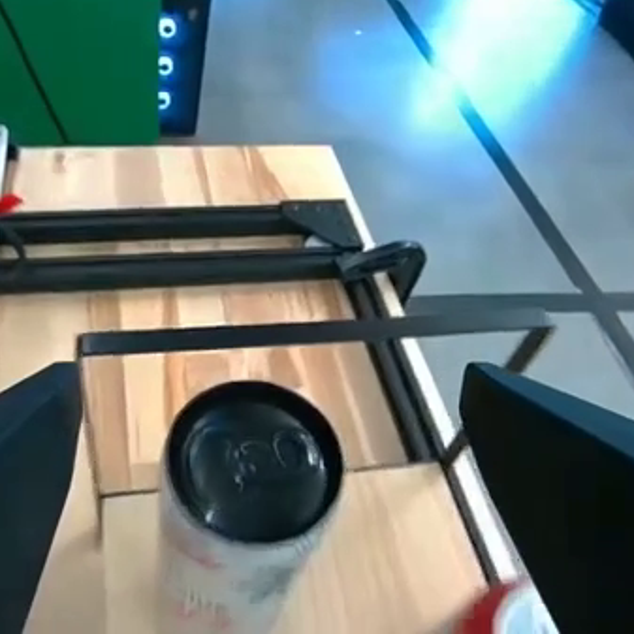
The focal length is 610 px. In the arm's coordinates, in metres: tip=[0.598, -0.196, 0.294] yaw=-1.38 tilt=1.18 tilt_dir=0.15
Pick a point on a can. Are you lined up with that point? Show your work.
Can: at (253, 458)
Where the gripper would land, going straight down: below the image
Offset right in the image ≈ 0.004 m
Offset up in the image ≈ 0.034 m
Image right, in the arm's axes = (cos(yaw), sin(yaw)) = (cos(-1.38), sin(-1.38)) = (0.190, -0.982)
Image up, in the arm's axes = (-sin(yaw), cos(yaw)) = (0.982, 0.190)
Move = offset right × image right + offset up × image up = 0.004 × (0.190, -0.982) + 0.034 × (0.982, 0.190) = (0.034, 0.003) m
Target = tip + move = (0.598, -0.196) + (0.034, 0.003) = (0.632, -0.193) m
Distance to move = √(0.034² + 0.003²) = 0.034 m
Lined up (within 0.02 m)? 0.034 ≥ 0.02, so no
